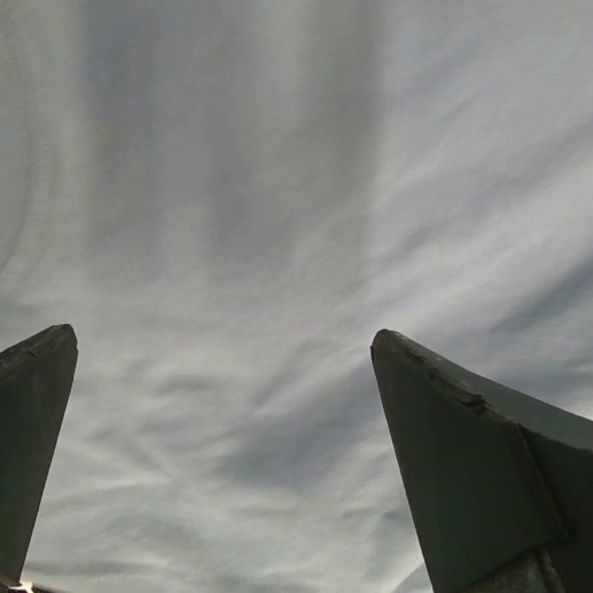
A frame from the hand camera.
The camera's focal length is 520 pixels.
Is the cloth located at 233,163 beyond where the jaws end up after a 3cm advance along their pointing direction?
yes
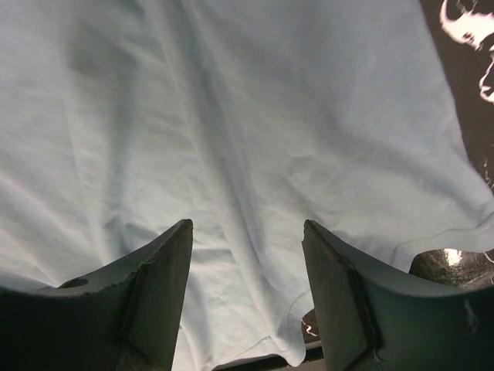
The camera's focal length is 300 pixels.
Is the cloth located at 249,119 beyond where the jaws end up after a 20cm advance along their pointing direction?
no
